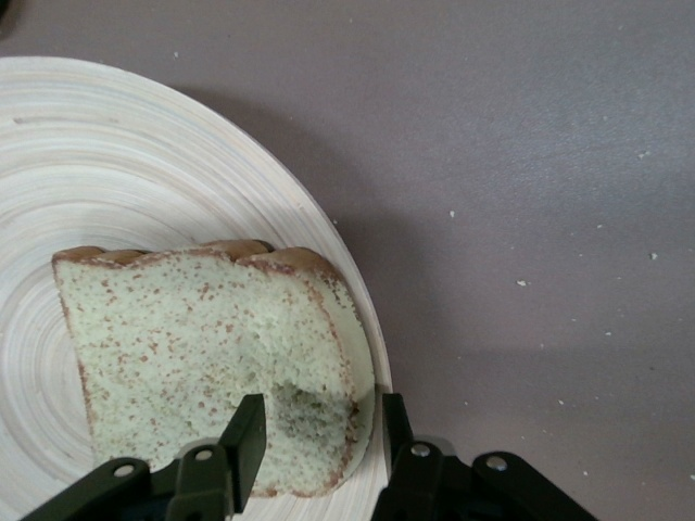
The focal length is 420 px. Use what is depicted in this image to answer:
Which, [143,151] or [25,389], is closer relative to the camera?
[143,151]

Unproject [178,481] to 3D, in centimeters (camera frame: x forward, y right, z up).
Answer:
(10.4, -4.3, -5.5)

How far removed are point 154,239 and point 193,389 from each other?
73mm

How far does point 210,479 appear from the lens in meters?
0.104

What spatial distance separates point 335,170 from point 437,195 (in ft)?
0.160

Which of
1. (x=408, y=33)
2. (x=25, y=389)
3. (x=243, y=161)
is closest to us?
(x=243, y=161)

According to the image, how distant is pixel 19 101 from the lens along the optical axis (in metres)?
0.174

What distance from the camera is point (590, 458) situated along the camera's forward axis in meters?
0.201

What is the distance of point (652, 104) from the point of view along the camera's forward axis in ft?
0.578

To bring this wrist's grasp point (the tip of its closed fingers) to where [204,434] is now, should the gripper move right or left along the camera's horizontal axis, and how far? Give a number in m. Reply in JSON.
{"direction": "left", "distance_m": 0.054}

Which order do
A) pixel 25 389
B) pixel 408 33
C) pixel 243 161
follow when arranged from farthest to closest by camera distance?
pixel 25 389
pixel 408 33
pixel 243 161

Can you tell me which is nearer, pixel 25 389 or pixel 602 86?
pixel 602 86

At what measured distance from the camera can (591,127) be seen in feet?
0.591

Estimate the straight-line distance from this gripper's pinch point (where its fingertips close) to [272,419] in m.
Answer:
0.022

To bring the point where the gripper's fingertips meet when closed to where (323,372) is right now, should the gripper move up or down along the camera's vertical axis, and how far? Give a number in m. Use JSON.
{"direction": "up", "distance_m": 0.018}

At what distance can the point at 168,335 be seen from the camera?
0.180 meters

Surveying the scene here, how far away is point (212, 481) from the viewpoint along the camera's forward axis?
102mm

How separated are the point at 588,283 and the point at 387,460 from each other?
0.400 feet

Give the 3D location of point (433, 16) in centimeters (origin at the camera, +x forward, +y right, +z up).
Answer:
(18.2, 3.7, 10.7)

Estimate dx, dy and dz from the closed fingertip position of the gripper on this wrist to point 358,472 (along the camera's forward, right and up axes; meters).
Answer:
(0.014, 0.015, -0.030)

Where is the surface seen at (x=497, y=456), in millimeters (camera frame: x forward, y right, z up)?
(108, 38, -50)

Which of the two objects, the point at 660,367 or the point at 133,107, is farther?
the point at 660,367

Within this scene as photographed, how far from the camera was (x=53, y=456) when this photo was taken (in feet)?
0.761

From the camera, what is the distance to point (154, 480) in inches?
4.36

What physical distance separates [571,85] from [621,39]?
0.084 feet

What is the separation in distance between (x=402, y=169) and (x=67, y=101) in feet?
0.473

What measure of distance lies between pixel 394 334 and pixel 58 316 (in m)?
0.177
